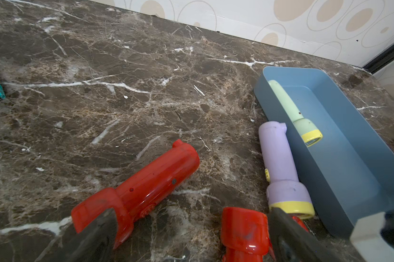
Input: Given the gripper's current pointing direction, how far ahead of the fingertips is the lilac flashlight located at (x=280, y=161)? Answer in centimetres. Tell me briefly.
Output: About 10.3 cm, forward only.
Input: Align with the lilac flashlight located at (x=280, y=161): left or right? Answer in a sentence.
Output: The answer is right.
